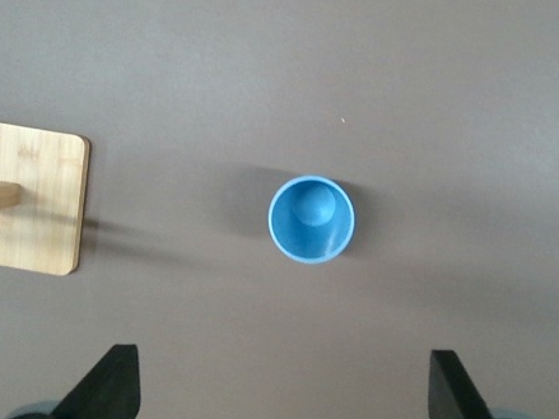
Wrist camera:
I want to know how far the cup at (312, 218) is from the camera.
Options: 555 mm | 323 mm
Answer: 555 mm
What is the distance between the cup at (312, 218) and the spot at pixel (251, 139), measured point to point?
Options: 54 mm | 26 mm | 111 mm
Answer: 111 mm
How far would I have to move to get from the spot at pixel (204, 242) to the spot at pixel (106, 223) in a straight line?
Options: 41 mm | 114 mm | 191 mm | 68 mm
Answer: 114 mm
